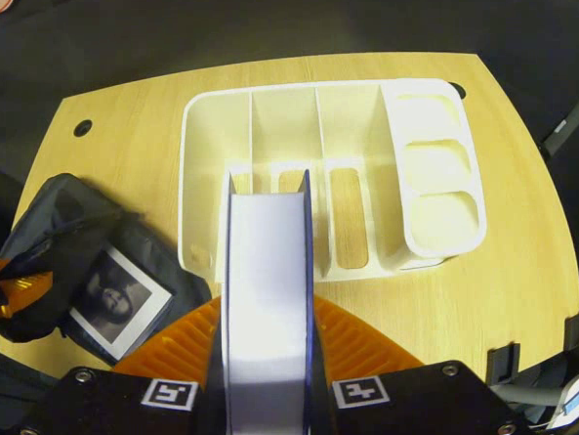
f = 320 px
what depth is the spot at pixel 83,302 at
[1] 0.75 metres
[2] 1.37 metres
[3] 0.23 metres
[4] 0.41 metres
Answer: [4] 0.41 metres
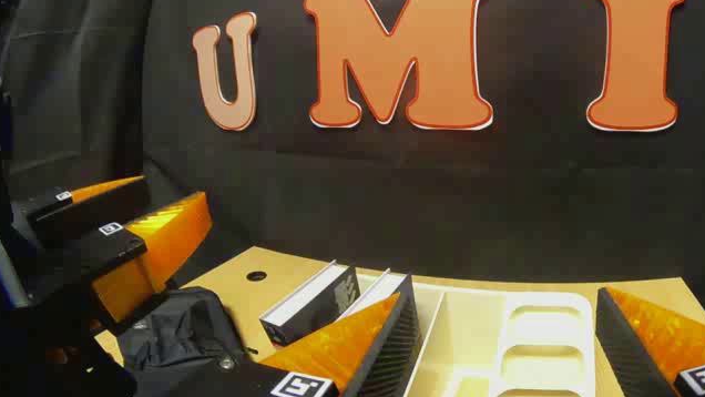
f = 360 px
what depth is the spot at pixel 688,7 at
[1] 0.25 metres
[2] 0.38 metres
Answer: [1] 0.25 metres
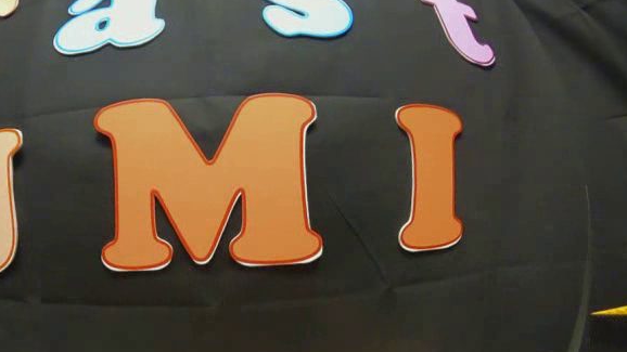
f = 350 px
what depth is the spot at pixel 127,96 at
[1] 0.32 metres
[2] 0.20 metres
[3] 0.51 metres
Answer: [1] 0.32 metres
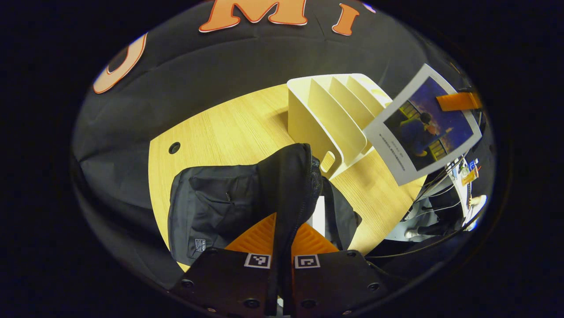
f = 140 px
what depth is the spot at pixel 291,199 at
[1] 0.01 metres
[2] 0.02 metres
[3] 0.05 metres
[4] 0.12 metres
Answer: [4] 0.12 metres
